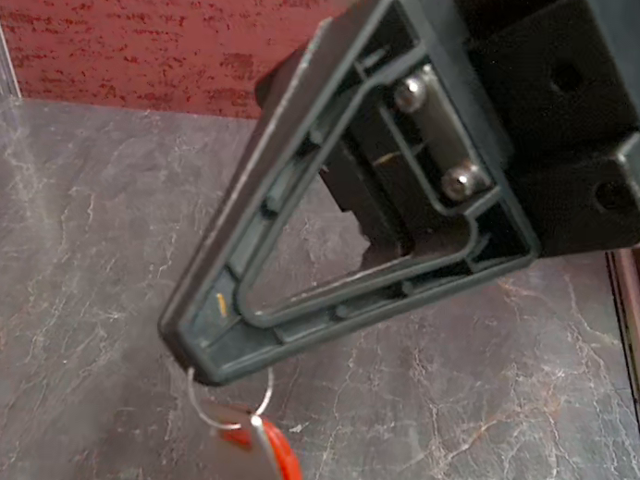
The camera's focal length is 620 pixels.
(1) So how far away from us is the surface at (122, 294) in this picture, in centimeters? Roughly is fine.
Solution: Roughly 45 cm
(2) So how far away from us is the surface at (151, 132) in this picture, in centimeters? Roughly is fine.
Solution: Roughly 67 cm
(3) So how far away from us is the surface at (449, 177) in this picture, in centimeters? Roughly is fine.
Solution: Roughly 14 cm
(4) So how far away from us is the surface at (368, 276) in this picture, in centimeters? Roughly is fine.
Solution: Roughly 14 cm
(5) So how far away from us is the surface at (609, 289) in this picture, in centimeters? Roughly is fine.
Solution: Roughly 45 cm
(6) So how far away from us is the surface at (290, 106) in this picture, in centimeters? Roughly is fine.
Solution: Roughly 13 cm
